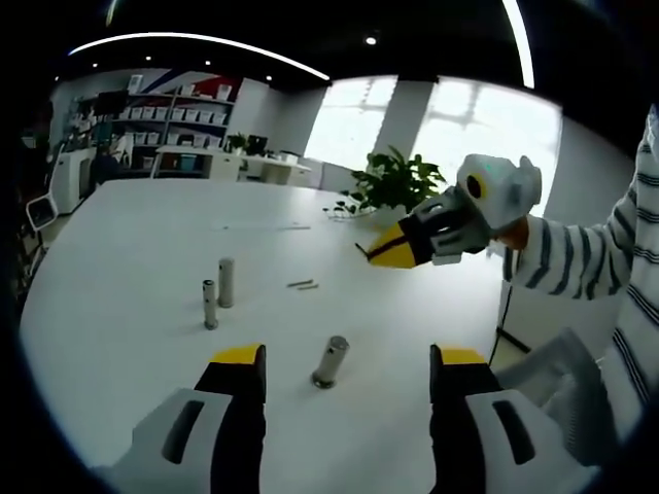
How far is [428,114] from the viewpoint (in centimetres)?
228.5

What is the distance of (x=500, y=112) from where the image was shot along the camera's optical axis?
5.337ft

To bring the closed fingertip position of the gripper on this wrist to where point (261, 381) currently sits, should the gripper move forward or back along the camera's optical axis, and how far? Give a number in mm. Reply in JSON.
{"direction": "back", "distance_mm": 37}

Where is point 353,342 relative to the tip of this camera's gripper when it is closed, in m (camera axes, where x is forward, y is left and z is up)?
(0.161, -0.010, -0.066)

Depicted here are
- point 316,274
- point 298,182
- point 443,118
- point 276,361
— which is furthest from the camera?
point 298,182

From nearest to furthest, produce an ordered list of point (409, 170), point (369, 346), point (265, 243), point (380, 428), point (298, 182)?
point (380, 428), point (369, 346), point (265, 243), point (409, 170), point (298, 182)

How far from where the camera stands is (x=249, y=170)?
13.712 feet

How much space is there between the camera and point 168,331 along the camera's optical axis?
0.176 m

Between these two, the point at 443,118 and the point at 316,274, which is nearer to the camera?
the point at 316,274

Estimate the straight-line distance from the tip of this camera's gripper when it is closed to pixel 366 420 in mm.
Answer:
127

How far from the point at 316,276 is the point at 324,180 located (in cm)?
142.4

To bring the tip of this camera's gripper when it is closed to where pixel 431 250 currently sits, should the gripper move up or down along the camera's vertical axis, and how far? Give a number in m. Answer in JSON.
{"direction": "up", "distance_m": 0.059}

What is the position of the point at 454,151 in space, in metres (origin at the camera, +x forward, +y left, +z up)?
(2.147, -1.315, 1.173)

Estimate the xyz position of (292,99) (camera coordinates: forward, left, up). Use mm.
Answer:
(4498, 1305, 3897)

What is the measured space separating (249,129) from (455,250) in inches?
226.35

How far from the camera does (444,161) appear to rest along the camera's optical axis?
7.396 feet

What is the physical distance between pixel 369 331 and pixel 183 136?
5.457 metres

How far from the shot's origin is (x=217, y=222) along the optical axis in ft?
1.556

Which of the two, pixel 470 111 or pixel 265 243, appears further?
pixel 470 111

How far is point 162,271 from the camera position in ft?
0.830

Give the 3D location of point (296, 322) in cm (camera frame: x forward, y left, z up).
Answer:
(27.7, 6.4, -9.7)

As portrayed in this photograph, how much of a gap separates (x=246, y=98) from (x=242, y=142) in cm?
259.3

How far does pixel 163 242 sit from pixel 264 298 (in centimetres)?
25.2

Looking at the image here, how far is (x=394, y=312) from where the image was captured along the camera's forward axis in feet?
1.222

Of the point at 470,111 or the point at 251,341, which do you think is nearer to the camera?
the point at 251,341

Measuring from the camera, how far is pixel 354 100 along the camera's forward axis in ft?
10.553

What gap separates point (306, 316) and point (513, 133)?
2713mm
